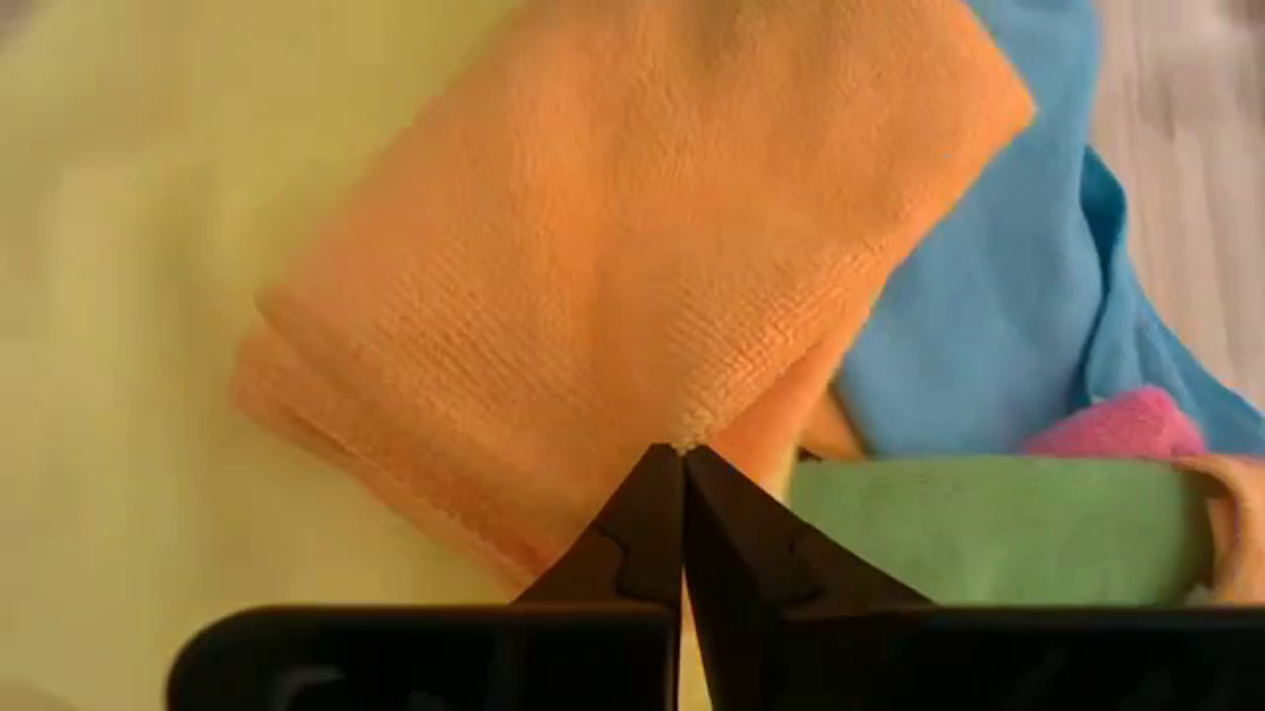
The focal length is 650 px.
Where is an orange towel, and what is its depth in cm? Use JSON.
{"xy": [582, 289], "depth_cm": 11.7}
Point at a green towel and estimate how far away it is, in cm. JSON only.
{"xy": [995, 530], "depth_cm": 17.8}
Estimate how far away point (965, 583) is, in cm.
17.4
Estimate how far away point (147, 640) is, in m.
0.111
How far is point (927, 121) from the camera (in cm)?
13.1
